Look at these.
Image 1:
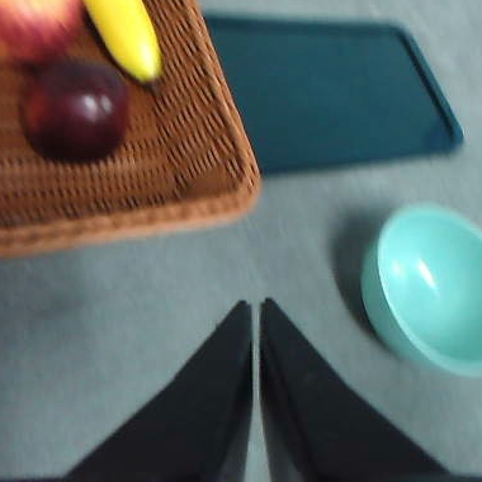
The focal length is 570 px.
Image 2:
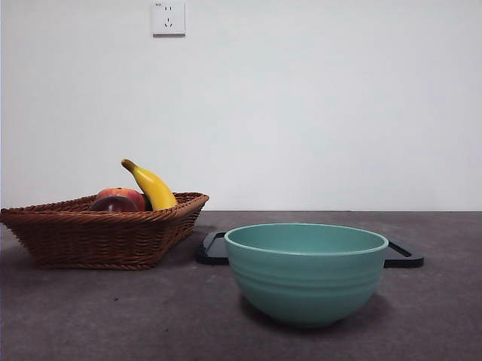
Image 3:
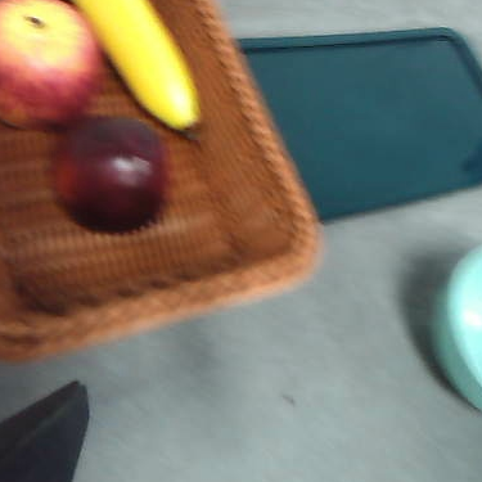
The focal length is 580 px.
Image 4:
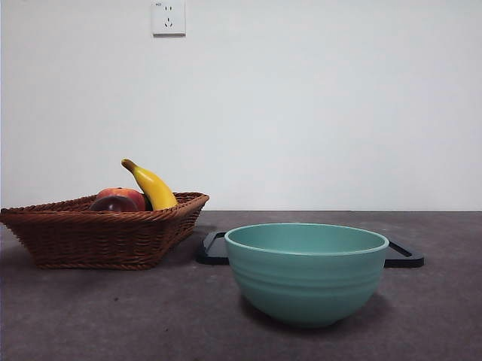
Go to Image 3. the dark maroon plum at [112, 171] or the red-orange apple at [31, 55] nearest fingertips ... dark maroon plum
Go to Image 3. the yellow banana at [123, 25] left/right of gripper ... left
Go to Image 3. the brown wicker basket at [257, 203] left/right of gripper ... left
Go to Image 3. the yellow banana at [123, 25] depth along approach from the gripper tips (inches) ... 11.2
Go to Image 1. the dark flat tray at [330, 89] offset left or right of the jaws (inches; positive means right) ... +2.6
